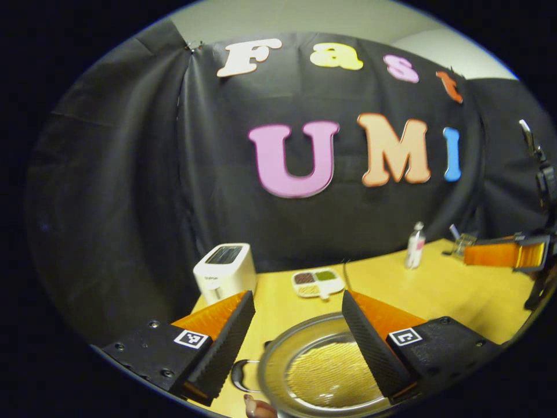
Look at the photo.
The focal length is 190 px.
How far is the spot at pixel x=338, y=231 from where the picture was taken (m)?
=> about 0.669 metres
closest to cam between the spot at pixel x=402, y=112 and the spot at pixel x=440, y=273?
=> the spot at pixel x=440, y=273
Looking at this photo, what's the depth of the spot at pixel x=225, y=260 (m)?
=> about 0.459 metres
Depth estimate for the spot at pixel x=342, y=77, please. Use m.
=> about 0.537 metres
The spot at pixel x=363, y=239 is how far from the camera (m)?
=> about 0.666 metres
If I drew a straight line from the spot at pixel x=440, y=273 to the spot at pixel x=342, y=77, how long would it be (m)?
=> about 0.934 metres
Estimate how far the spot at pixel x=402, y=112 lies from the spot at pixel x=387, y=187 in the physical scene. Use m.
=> about 0.380 metres
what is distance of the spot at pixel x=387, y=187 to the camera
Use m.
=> about 0.619 metres
